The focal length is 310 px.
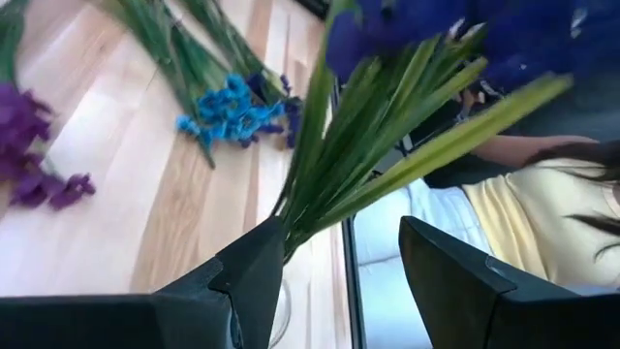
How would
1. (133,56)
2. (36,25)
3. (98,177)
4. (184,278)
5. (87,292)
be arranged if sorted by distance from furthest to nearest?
1. (133,56)
2. (36,25)
3. (98,177)
4. (87,292)
5. (184,278)

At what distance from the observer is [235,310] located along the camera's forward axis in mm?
61

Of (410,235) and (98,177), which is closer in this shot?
(410,235)

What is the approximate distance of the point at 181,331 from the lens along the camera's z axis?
0.041 meters

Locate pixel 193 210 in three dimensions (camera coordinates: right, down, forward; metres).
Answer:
(-0.118, 0.033, 0.308)

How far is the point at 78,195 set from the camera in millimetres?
243

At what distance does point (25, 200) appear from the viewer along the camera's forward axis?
0.226m

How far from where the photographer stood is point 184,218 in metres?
0.298

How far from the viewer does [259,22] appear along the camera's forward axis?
569mm

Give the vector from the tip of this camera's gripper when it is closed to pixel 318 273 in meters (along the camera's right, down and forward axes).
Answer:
(-0.004, 0.093, 0.256)

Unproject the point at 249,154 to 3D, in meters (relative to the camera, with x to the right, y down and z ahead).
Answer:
(-0.079, -0.029, 0.391)

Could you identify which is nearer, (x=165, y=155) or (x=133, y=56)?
(x=165, y=155)

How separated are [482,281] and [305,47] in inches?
25.26

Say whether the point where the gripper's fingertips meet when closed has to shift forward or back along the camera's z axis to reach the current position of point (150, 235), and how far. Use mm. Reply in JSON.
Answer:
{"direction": "forward", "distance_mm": 162}

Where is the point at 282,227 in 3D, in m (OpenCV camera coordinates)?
(-0.010, 0.016, 0.099)

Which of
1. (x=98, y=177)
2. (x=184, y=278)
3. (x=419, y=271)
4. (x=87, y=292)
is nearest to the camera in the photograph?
(x=184, y=278)

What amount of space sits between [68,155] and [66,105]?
54 mm

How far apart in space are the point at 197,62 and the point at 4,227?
251 mm

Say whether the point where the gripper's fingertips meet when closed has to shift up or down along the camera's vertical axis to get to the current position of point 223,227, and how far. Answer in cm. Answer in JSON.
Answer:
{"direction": "down", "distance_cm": 3.2}

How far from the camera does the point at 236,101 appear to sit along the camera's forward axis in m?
0.358

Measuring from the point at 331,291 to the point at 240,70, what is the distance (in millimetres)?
327

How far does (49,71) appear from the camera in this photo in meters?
0.287

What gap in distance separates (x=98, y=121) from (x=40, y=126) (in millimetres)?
79

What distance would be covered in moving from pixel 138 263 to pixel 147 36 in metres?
0.270

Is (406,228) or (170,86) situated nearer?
(406,228)

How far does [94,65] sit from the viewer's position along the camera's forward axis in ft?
1.046

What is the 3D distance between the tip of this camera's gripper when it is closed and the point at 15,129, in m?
0.225
